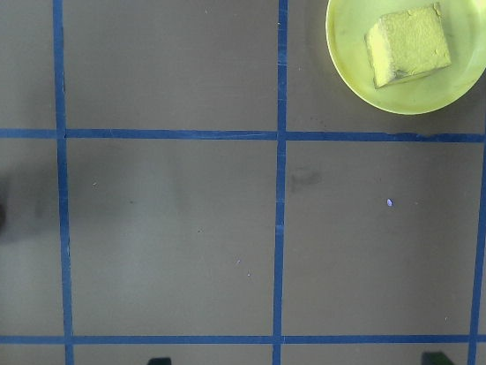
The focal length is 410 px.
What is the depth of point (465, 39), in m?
0.451
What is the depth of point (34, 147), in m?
0.454
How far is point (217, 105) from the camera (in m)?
0.455
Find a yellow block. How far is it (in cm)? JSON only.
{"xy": [408, 41], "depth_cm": 39.2}
